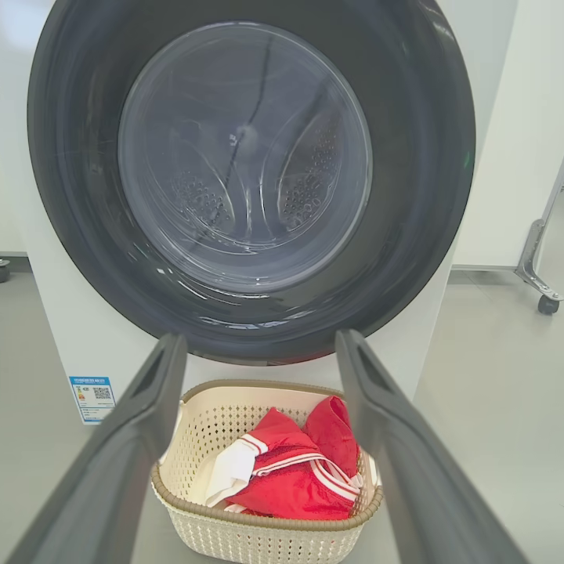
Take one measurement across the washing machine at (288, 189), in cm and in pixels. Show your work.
True span ≈ 52.5 cm
Endpoints: (17, 212), (471, 175)
Span in the image = √((471 − 17)² + (212 − 175)²) = 456 px
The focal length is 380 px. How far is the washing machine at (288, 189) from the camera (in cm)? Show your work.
Depth = focal length × true span / span in the image = 380 × 52.5 / 456 = 43.8 cm
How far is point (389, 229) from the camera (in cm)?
43.8
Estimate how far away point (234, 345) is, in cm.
52.7
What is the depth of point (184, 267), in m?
0.53
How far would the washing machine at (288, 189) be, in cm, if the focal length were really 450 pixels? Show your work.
Depth = focal length × true span / span in the image = 450 × 52.5 / 456 = 51.8 cm
